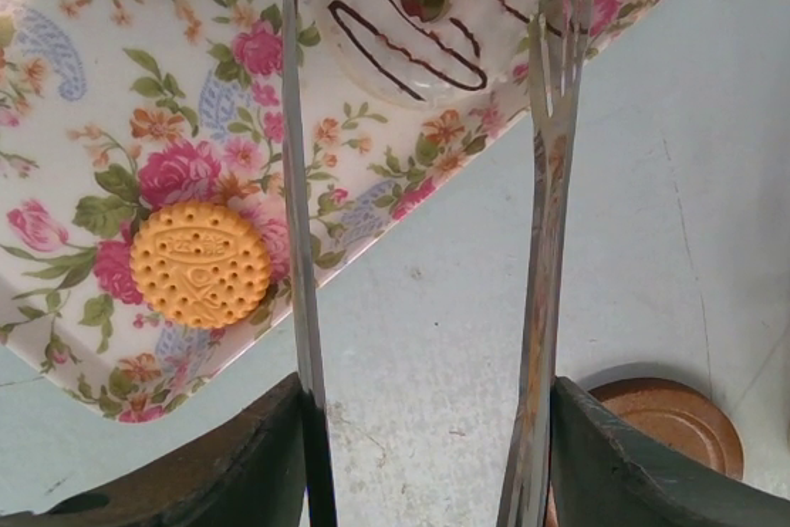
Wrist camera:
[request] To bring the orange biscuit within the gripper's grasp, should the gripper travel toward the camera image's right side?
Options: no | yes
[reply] no
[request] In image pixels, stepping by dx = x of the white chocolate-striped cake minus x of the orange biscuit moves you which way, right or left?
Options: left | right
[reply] right
